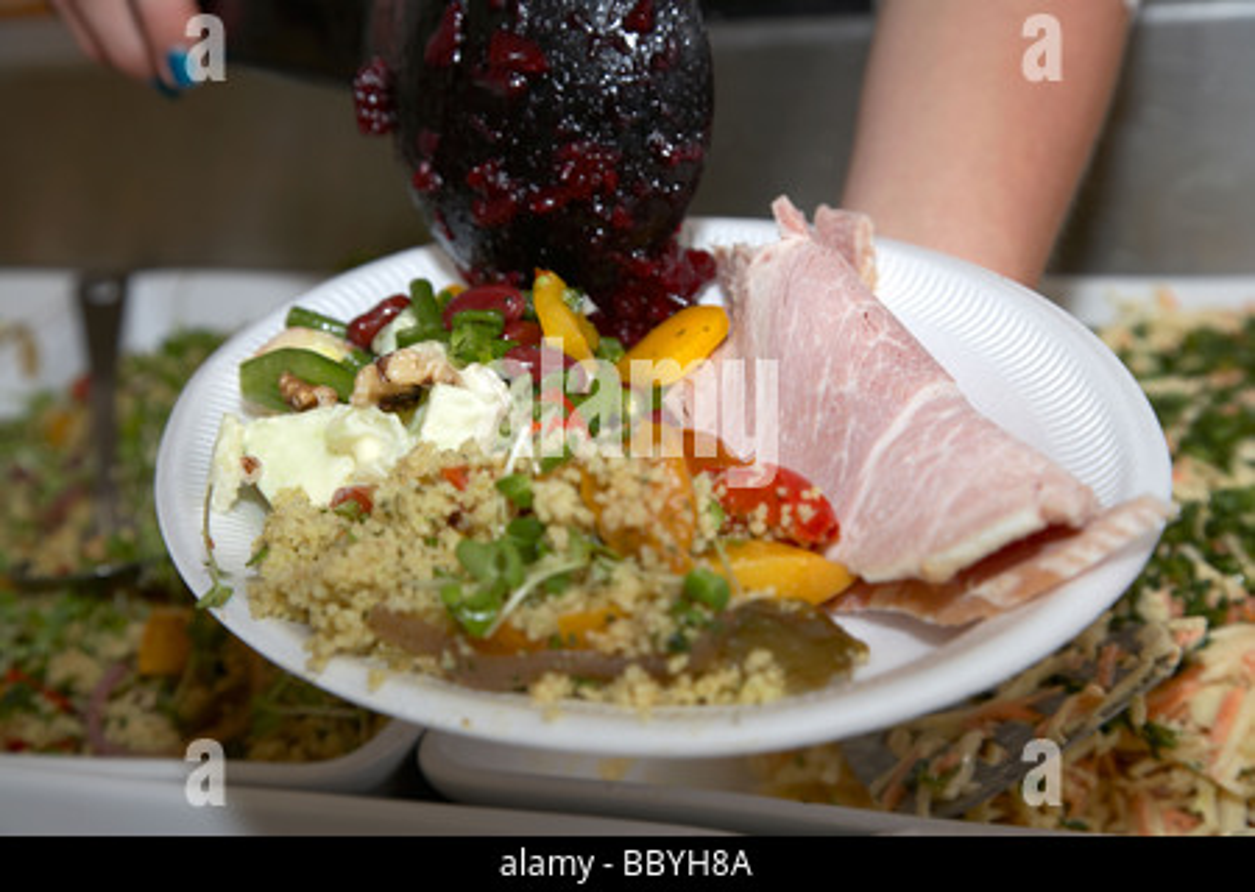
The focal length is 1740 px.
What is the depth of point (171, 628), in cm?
54.3
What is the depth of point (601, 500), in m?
0.364
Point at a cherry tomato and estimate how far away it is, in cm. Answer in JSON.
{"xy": [776, 505], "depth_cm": 38.5}
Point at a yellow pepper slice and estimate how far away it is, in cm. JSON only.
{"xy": [785, 570], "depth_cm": 37.4}
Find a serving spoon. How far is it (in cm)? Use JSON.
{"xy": [101, 430], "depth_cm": 65.0}
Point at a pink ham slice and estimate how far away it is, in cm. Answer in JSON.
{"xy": [893, 433], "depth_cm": 38.9}
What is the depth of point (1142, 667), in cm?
46.3
